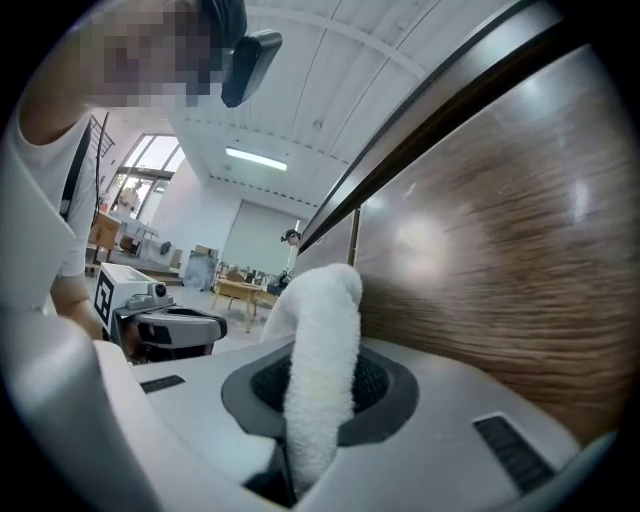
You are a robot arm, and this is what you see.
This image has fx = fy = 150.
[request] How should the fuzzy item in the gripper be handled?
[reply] Hold it firmly enough that it doesn't slip, and keep it from snagging on nearby edges.
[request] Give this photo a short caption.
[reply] Gripper at work beside a wood-grain panel
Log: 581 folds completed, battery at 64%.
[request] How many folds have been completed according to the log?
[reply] 581 folds
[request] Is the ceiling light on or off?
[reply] On
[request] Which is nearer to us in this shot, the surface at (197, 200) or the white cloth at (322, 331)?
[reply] white cloth at (322, 331)
